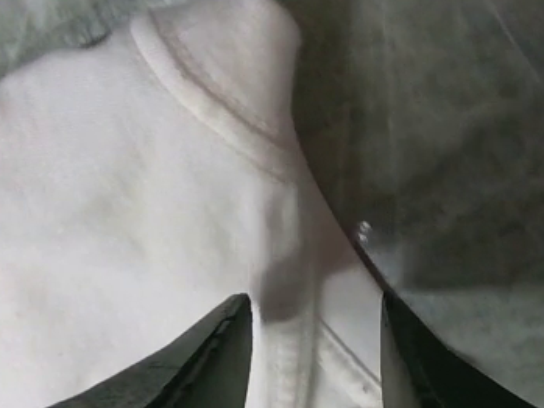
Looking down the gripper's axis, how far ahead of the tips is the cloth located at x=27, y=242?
1.9cm
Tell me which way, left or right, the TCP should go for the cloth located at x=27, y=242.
left
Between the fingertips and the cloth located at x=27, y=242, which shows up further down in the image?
the fingertips
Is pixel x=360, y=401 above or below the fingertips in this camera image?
below
